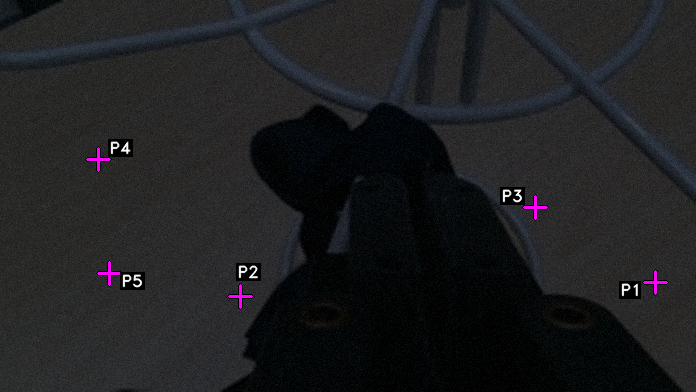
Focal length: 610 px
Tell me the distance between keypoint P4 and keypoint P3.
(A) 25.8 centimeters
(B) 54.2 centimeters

(A)

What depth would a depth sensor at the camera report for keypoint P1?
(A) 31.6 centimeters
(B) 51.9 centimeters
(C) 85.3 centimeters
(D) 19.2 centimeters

(A)

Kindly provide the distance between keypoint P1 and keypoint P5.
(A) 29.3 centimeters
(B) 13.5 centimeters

(A)

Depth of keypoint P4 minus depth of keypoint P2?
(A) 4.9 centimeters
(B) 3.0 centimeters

(A)

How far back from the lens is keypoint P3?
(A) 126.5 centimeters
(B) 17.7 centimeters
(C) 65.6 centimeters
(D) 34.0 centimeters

(D)

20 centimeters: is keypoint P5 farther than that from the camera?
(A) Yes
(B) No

(A)

